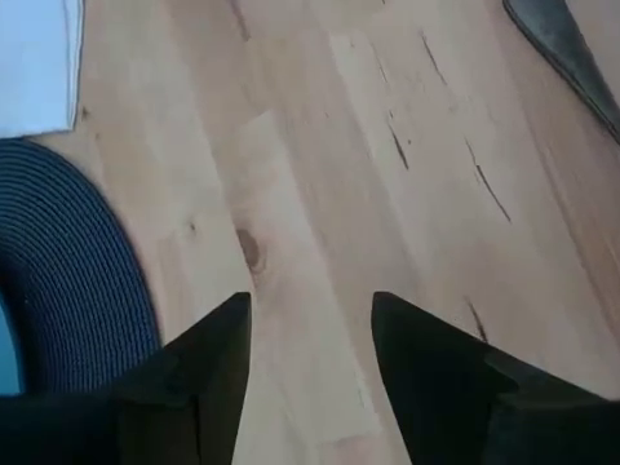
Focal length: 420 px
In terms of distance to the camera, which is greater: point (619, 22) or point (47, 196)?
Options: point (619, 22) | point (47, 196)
point (47, 196)
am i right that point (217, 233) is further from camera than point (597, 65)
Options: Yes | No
Yes
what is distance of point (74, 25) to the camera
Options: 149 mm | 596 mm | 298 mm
298 mm
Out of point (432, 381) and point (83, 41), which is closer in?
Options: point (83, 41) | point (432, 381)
point (432, 381)
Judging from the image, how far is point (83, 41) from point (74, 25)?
15 mm.
